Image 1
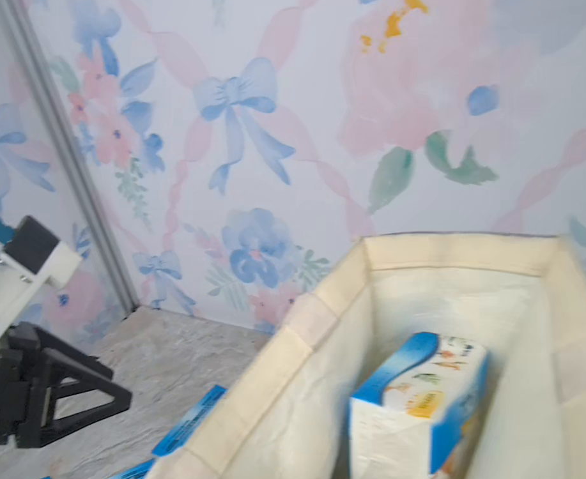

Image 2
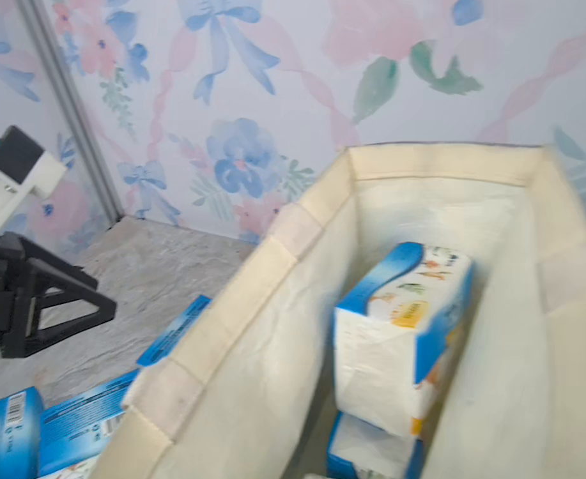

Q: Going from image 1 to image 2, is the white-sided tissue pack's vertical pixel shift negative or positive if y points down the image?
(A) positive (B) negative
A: B
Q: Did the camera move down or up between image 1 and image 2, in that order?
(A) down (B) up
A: A
